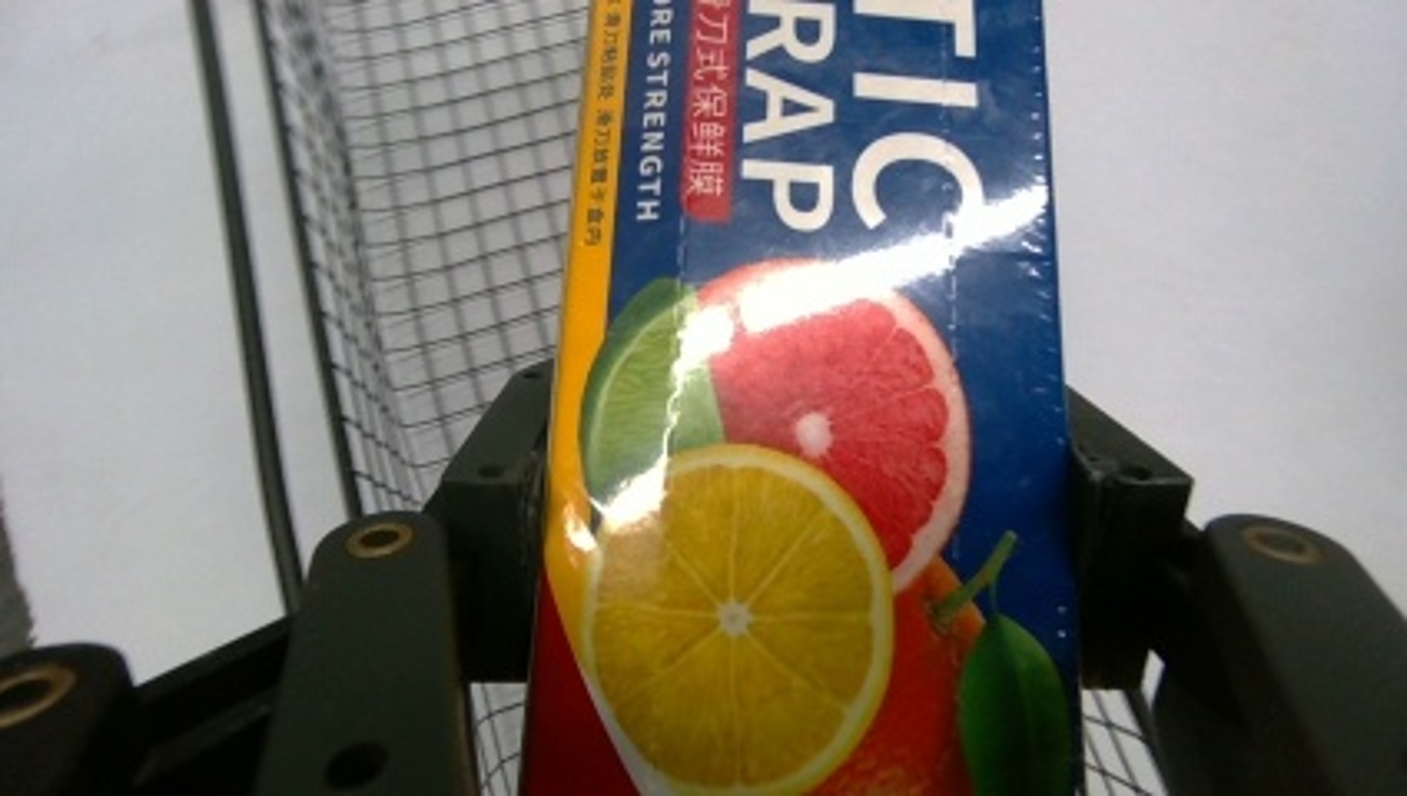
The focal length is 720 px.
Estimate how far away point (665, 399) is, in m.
0.07
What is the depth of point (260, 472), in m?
0.24
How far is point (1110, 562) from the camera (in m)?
0.07
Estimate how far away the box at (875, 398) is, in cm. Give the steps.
Actual span: about 5.3 cm
Edge pixels: (555, 398), (1063, 398)
Span in pixels = 1063 - 555 = 508 px
Distance from the camera = focal length * actual span / span in pixels = 720 * 5.3 / 508 = 7.5 cm
